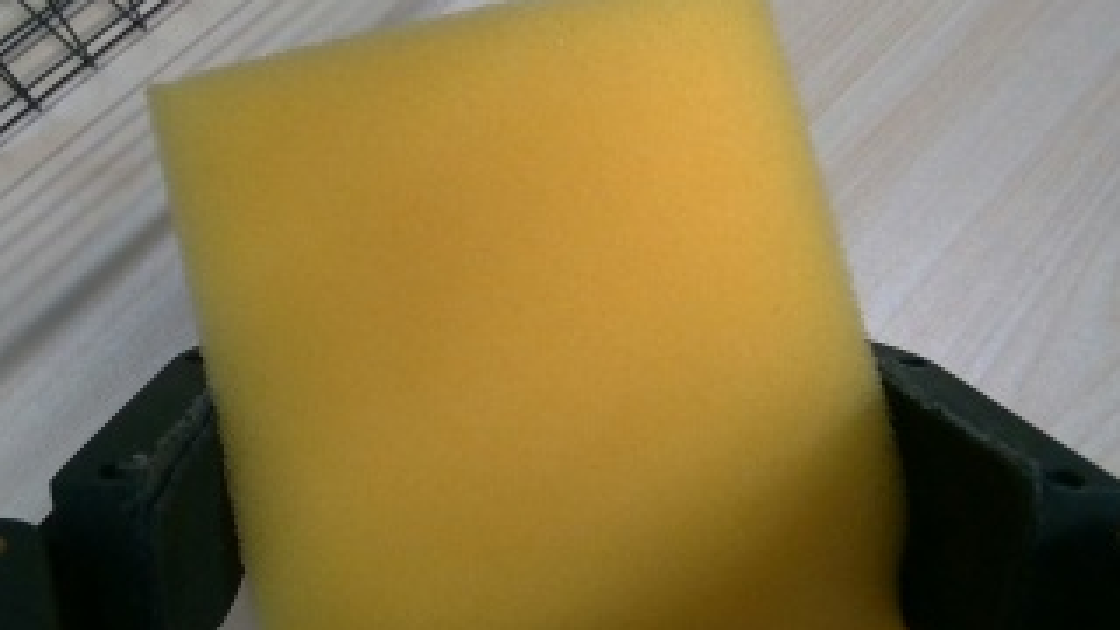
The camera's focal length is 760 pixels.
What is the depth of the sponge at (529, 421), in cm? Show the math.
Real size: about 6.7 cm
Edges: (232, 487), (864, 348)
Size in the image = sqrt((864 - 232)^2 + (487 - 348)^2) = 647 px
Depth = focal length * real size / size in the image = 760 * 6.7 / 647 = 7.9 cm
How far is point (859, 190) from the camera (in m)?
0.171
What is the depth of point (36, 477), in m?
0.142
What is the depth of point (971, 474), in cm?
7.1
